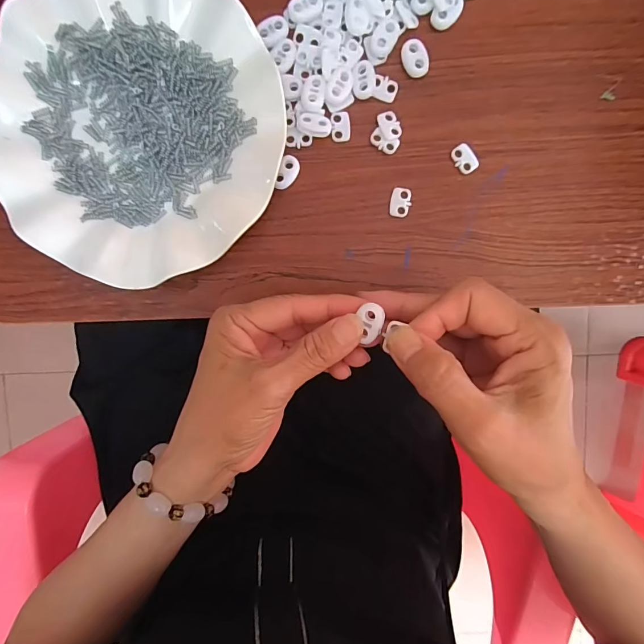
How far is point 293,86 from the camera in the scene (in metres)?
0.26

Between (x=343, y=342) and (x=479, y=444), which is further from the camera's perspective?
(x=343, y=342)

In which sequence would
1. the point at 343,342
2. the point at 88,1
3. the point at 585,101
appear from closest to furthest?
the point at 343,342 < the point at 88,1 < the point at 585,101

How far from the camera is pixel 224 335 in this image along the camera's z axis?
0.21 meters

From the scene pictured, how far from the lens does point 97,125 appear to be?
25.6 centimetres

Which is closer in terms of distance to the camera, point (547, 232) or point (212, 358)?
point (212, 358)

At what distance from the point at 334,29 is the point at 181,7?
0.312ft

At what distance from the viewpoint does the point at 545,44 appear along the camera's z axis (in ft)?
0.89

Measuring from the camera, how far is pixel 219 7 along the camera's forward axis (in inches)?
9.45

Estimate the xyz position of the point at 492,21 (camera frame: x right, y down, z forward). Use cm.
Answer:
(10.9, -19.3, 26.8)

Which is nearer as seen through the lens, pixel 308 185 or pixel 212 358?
pixel 212 358

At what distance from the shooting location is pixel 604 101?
27.3 centimetres

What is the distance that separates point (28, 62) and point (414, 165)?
0.823ft

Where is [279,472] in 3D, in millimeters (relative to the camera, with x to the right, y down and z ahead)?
(-38, 133, 337)

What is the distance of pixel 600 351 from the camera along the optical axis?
31.40 inches

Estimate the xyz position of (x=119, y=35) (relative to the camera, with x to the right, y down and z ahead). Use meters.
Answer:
(-0.127, -0.178, 0.247)

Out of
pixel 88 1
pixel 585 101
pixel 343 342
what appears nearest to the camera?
pixel 343 342

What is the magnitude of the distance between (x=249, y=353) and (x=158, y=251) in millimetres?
99

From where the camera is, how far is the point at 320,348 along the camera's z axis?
0.20 metres

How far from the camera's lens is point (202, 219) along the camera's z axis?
25.5cm

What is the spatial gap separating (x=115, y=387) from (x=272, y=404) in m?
0.26

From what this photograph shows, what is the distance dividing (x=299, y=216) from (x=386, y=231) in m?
0.06

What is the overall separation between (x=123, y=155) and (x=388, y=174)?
176mm
